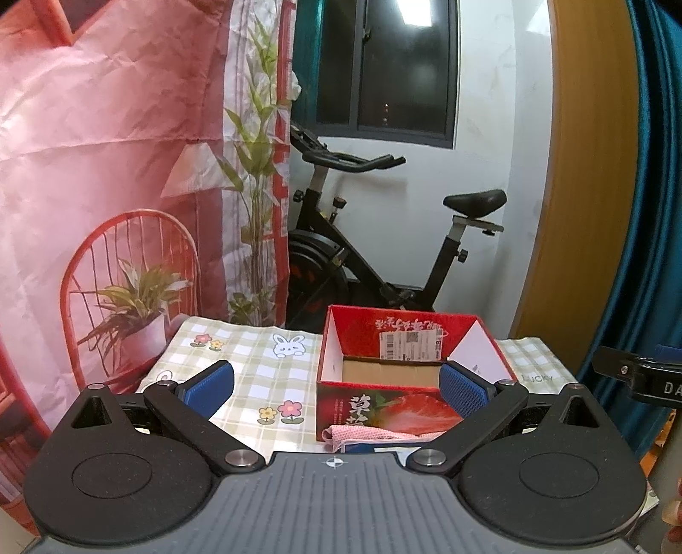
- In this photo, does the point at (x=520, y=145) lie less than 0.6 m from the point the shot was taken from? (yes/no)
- No.
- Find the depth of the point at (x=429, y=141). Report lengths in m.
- 1.346 m.
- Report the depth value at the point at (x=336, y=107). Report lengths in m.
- 1.504 m.
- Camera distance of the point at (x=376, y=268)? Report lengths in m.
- 1.578 m.
